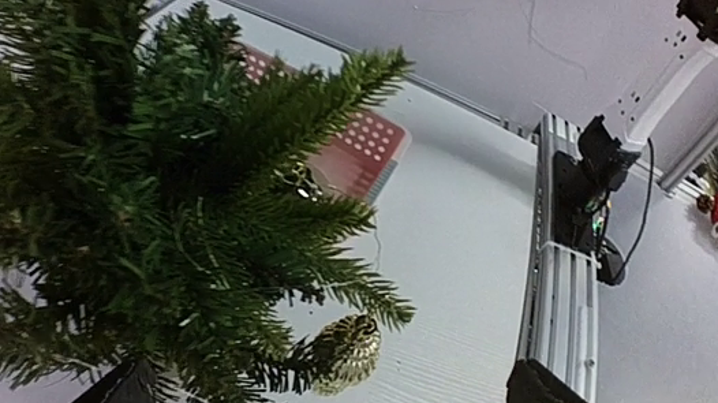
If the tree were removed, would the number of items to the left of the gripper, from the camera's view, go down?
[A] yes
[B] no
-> [A] yes
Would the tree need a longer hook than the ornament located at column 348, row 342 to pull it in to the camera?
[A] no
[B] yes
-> [A] no
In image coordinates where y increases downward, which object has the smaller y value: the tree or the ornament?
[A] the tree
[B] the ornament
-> [A] the tree
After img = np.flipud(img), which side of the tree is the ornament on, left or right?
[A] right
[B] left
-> [A] right
